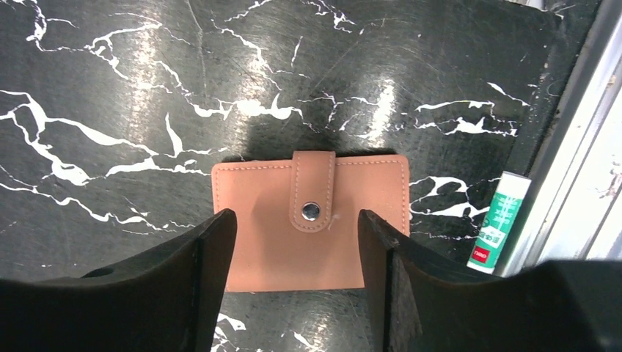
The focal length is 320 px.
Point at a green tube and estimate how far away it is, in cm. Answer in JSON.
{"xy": [499, 220], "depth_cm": 19.1}
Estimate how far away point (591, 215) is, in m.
0.192
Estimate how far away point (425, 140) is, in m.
0.179
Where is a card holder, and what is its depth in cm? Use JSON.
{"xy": [253, 198], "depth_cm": 16.8}
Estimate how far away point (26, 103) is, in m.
0.170
